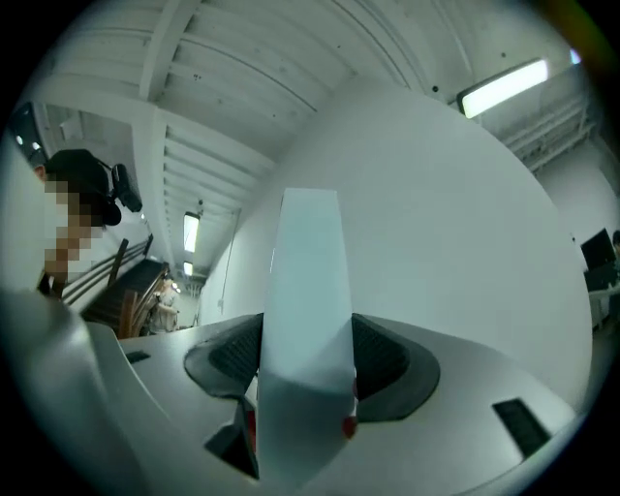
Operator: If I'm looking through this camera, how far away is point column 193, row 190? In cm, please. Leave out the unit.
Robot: 149.0
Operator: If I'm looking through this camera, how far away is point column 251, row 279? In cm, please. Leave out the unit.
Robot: 86.2
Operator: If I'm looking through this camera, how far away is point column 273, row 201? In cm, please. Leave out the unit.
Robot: 93.8
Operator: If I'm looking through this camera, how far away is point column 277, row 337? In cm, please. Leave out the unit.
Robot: 8.2
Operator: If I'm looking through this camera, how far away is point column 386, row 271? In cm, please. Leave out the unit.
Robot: 27.9
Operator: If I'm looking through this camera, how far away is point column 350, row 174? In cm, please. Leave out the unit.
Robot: 44.5
